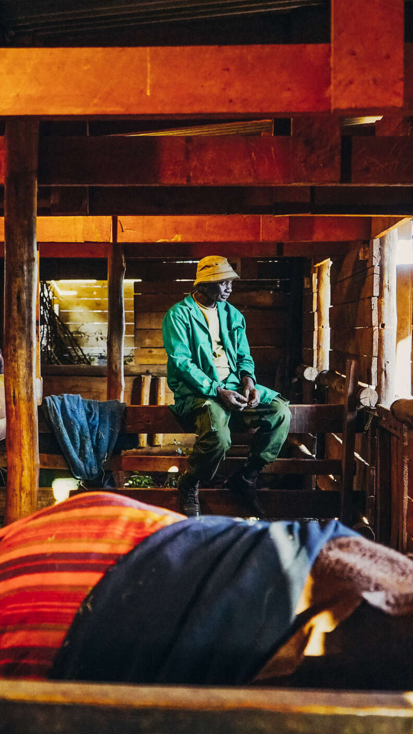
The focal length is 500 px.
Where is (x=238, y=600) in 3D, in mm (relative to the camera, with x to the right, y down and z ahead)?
(67, 494, 1050)

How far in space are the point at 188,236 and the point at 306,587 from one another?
4.99 m

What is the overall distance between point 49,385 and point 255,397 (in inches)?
228

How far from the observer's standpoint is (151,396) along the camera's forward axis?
8937 mm

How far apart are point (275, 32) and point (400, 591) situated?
532 cm

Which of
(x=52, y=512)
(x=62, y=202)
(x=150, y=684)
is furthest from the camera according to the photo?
(x=62, y=202)

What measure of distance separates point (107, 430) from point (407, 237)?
3540mm

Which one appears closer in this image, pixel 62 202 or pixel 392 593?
pixel 392 593

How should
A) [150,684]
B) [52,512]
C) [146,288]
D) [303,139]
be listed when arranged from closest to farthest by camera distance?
[150,684] → [52,512] → [303,139] → [146,288]

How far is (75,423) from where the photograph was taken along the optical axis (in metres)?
4.50

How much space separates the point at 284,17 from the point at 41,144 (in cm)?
295

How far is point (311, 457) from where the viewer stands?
7.24 m

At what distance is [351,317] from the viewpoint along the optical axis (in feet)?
19.6

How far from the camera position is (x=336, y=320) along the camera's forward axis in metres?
6.82

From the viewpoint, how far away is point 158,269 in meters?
9.34

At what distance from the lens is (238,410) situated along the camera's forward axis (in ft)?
13.5

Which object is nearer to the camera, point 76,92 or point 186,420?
point 76,92

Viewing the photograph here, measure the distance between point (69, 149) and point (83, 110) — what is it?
45.7 inches

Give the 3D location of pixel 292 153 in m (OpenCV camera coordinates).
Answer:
(0.55, -1.38, 3.19)

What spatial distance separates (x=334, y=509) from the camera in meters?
4.88

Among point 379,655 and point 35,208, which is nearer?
point 379,655

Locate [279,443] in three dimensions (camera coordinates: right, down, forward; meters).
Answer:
(0.63, 0.66, 4.27)

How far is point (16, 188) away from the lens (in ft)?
11.1
